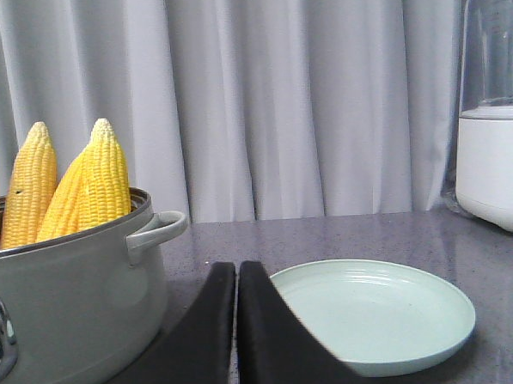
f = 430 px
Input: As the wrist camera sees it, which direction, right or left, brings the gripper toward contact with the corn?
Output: left
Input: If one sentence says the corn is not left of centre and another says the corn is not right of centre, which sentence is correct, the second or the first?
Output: the second
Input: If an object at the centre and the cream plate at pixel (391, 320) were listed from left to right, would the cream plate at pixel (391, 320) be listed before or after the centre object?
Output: after
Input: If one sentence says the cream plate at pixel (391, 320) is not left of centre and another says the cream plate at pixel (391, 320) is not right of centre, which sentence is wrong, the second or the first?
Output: the second
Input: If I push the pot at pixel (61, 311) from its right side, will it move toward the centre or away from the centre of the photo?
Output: away from the centre
